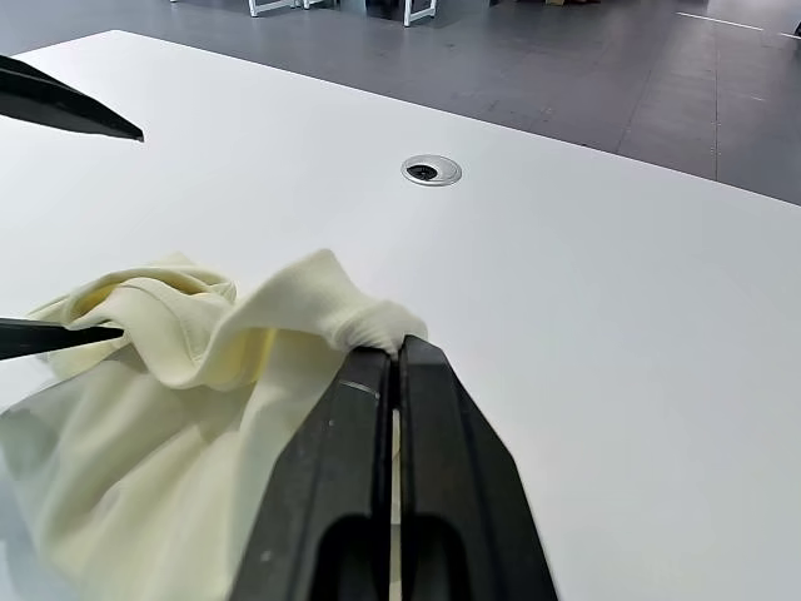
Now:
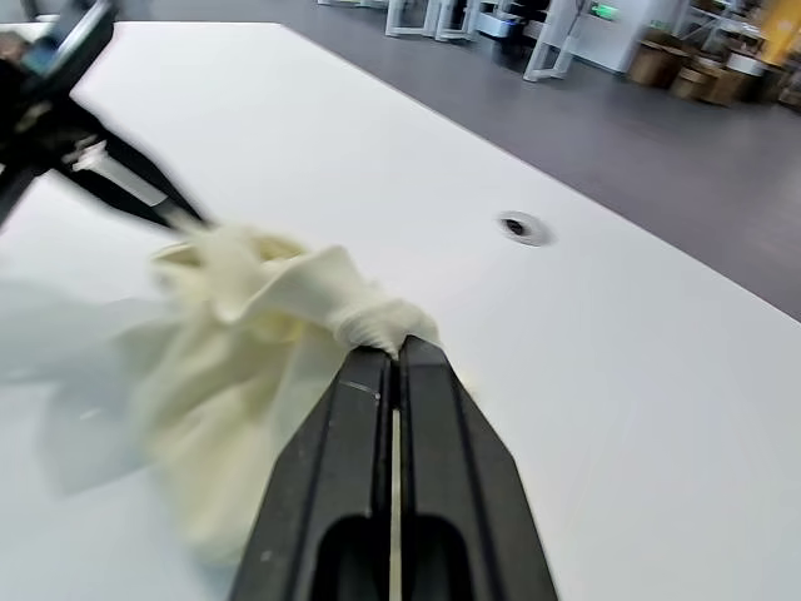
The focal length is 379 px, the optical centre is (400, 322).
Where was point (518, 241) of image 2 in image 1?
[430, 184]
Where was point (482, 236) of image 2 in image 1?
[393, 190]
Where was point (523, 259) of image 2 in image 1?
[439, 201]
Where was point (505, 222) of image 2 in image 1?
[411, 169]
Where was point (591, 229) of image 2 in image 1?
[499, 153]
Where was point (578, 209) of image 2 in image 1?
[482, 136]
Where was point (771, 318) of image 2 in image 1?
[686, 188]
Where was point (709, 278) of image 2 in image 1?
[620, 167]
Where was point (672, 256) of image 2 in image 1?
[581, 156]
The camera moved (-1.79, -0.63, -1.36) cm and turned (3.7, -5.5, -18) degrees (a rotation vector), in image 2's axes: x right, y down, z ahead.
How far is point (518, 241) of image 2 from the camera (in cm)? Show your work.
Same point in image 1: (430, 184)
Lens distortion: small
Corrected for the turn = (430, 184) rotated by (-3.7, 5.5, 18) degrees = (503, 230)
Parallax in x = 503 − 518 = -15 px
Pixels from centre = 503 − 400 = 103 px
Depth = (focal length × move right − pixels from centre × move ahead) ÷ parallax = (379 × (-1.79) − 103 × (-1.36)) ÷ (-15) = (-678.41 − (-140.08)) ÷ (-15) = -538.33 ÷ (-15) = 35.9 cm
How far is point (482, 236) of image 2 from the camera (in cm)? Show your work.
Same point in image 1: (393, 190)
Lens distortion: small
Corrected for the turn = (393, 190) rotated by (-3.7, 5.5, 18) degrees = (466, 225)
Parallax in x = 466 − 482 = -16 px
Pixels from centre = 466 − 400 = 66 px
Depth = (focal length × move right − pixels from centre × move ahead) ÷ parallax = (379 × (-1.79) − 66 × (-1.36)) ÷ (-16) = (-678.41 − (-89.76)) ÷ (-16) = -588.65 ÷ (-16) = 36.8 cm
